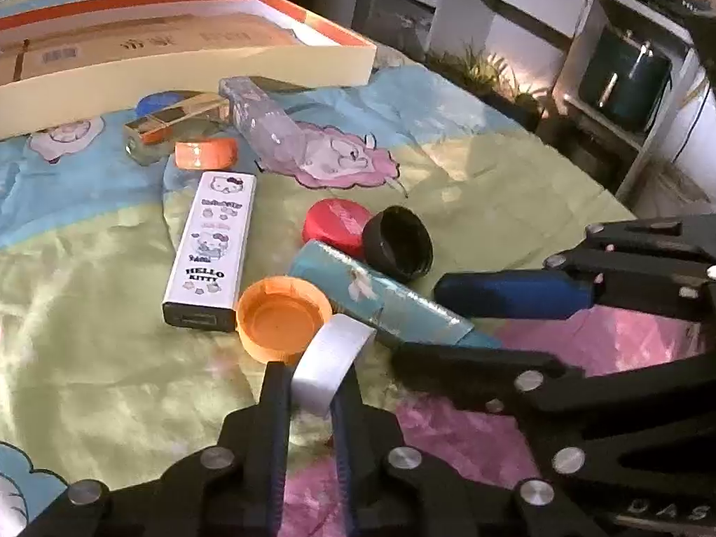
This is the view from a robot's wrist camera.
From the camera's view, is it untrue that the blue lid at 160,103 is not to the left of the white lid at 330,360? Yes.
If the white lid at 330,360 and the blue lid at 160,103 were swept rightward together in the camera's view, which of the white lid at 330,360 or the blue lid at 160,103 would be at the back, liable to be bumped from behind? The blue lid.
